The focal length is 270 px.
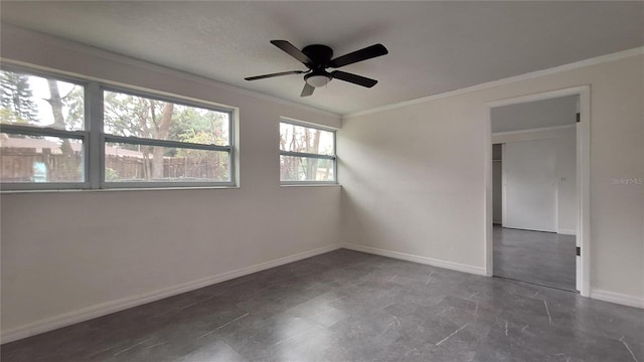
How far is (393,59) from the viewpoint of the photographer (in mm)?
2781

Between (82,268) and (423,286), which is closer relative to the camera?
(82,268)

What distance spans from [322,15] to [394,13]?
545 millimetres

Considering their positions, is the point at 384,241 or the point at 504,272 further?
the point at 384,241

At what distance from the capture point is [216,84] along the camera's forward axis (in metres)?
3.41

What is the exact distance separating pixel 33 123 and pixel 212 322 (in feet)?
7.62

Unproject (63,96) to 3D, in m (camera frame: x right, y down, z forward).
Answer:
(-2.39, -0.79, 2.48)

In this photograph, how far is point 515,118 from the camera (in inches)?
208

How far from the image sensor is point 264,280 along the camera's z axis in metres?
3.44

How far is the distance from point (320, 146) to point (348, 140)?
55 centimetres

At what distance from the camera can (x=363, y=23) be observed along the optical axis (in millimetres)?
2143

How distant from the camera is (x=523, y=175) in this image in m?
6.74

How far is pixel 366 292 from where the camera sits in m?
3.06

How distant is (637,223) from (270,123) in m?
4.30

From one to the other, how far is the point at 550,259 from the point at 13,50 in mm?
6820

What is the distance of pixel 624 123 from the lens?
2705 millimetres

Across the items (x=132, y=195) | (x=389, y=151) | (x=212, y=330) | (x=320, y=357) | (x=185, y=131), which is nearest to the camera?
(x=320, y=357)

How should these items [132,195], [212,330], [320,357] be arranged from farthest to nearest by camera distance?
1. [132,195]
2. [212,330]
3. [320,357]

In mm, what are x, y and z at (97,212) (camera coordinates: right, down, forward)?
(-2138, 301, 2555)

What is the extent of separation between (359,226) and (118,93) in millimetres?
3925

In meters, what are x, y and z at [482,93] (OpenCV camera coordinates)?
(2.12, -1.17, 3.56)

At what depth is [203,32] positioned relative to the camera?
2.29 meters
